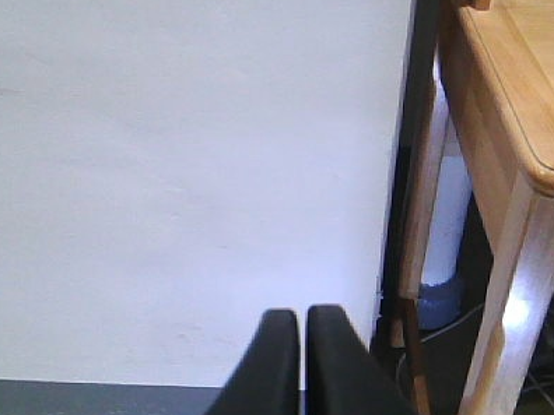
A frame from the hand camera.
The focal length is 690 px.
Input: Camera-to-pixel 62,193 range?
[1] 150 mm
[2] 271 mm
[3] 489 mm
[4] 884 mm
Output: [4]
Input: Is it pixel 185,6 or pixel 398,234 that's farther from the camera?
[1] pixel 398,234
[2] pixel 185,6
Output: [1]
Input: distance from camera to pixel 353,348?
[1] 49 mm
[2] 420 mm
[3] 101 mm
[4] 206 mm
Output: [3]
